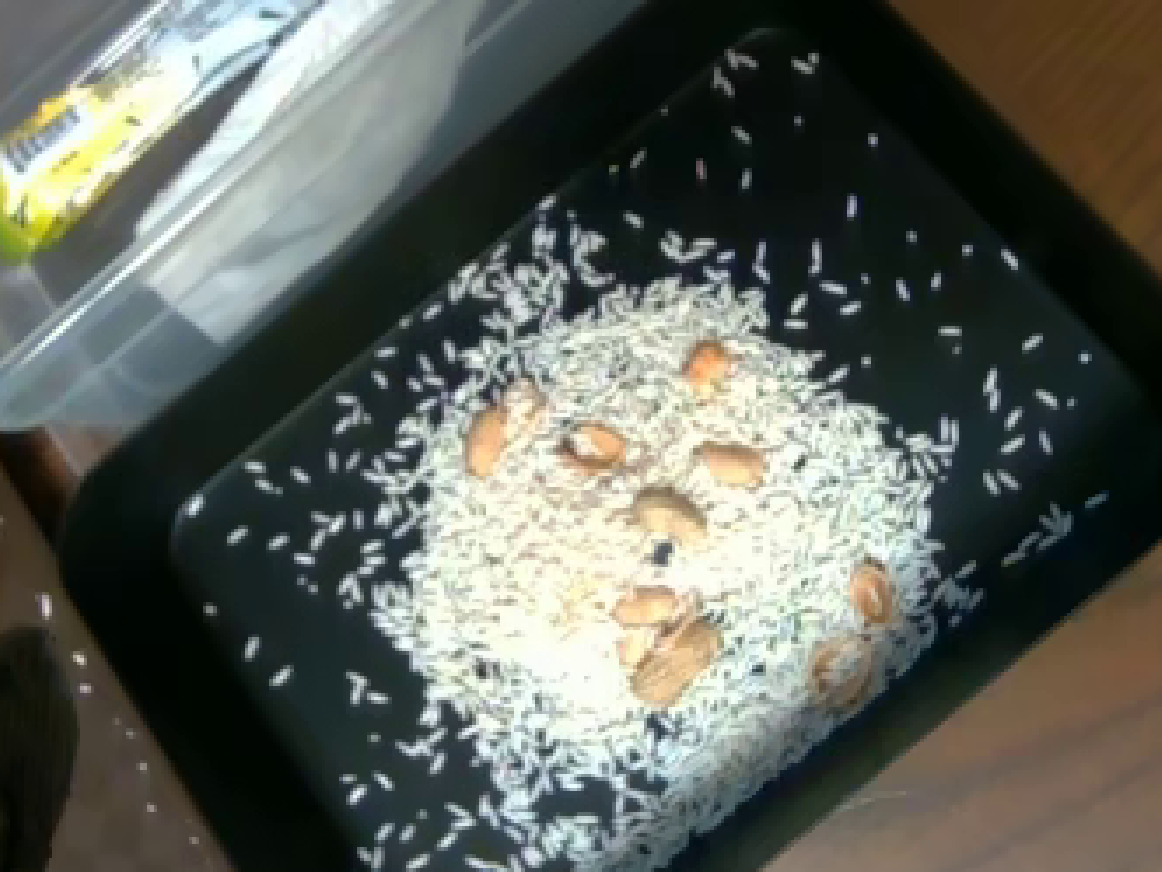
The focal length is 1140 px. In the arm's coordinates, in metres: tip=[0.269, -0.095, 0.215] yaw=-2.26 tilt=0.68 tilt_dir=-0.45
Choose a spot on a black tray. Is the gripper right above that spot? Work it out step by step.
Black tray: pixel (771, 54)
Where the gripper would land: (773, 628)
Gap right in the picture: about 0.004 m
Gap up in the picture: about 0.167 m
Picture right, in the arm's axes = (cos(yaw), sin(yaw)) = (cos(-2.26), sin(-2.26)) = (-0.636, -0.772)
Picture up, in the arm's axes = (-sin(yaw), cos(yaw)) = (0.772, -0.636)
Move = gap right * picture right + gap up * picture up = 0.004 * (-0.636, -0.772) + 0.167 * (0.772, -0.636) = (0.126, -0.109) m
Goal = tip + move = (0.269, -0.095) + (0.126, -0.109) = (0.395, -0.204) m
Length of the move = sqrt(0.126^2 + (-0.109)^2) = 0.167 m
Lined up (within 0.02 m)? 0.167 >= 0.02, so no
